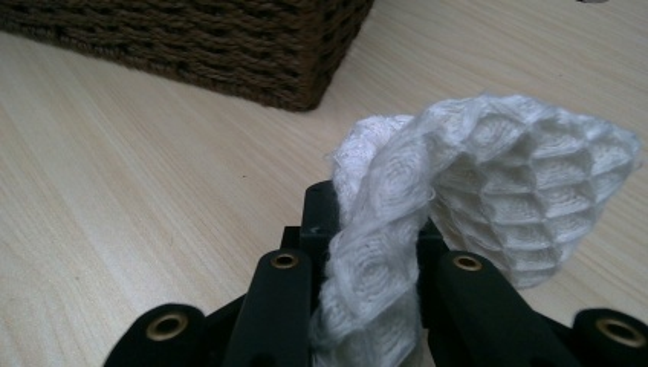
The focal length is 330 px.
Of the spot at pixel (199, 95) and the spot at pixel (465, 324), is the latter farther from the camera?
no

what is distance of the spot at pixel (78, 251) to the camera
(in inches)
5.9

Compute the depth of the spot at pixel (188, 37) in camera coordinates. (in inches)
7.0

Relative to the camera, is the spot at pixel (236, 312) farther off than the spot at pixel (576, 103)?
no

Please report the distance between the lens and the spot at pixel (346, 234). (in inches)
2.8

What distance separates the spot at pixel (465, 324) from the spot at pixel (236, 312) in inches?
1.7

